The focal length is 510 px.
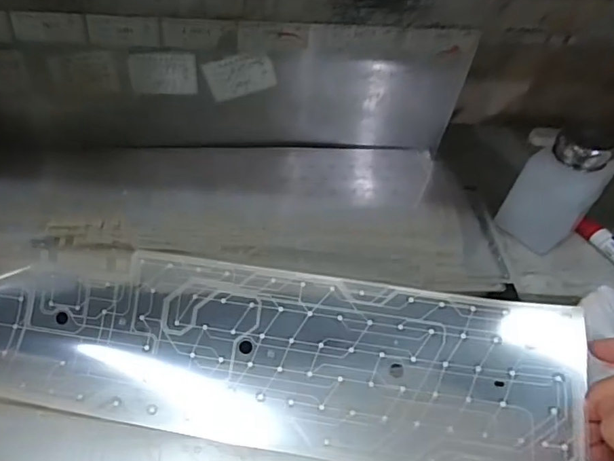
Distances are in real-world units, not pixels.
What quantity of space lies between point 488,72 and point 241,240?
1.186 ft

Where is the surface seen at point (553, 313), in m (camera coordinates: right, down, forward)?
(0.147, 0.051, 0.331)

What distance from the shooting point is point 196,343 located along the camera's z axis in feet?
1.053

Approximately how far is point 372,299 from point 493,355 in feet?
0.257

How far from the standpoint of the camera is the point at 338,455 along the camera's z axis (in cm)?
29.4

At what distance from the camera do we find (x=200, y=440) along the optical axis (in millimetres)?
291

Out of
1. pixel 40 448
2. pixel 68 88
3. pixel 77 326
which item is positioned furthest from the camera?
pixel 68 88

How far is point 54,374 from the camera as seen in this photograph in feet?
1.001

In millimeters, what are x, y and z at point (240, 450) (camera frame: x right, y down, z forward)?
(-39, 130, 290)

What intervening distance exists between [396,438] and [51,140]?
412 mm

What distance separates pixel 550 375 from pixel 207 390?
20.3 cm

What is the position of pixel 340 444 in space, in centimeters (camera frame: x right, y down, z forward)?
(2.0, 12.6, 29.8)

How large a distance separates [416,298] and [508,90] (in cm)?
39.8

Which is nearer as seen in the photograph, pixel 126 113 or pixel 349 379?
pixel 349 379

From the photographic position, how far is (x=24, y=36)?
1.398 feet

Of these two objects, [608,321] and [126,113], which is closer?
[608,321]

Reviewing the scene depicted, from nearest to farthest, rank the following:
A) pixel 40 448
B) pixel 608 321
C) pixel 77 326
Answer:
pixel 40 448, pixel 77 326, pixel 608 321

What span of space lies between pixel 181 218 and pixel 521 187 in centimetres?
29.4

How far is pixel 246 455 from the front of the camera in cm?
28.8

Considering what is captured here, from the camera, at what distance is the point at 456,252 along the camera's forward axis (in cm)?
44.9

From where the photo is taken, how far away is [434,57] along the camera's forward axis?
1.563ft

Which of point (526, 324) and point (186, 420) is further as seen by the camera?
point (526, 324)

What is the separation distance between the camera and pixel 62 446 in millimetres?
279
